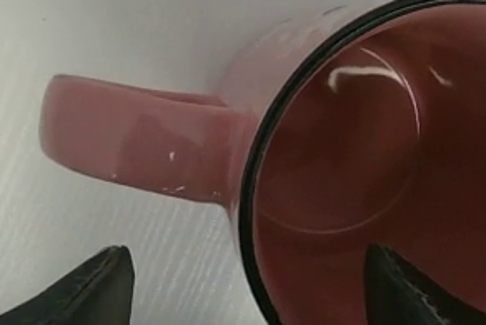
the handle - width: 1.9 centimeters
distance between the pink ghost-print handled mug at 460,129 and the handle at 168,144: 11.8 centimeters
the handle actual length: 3.9 centimeters
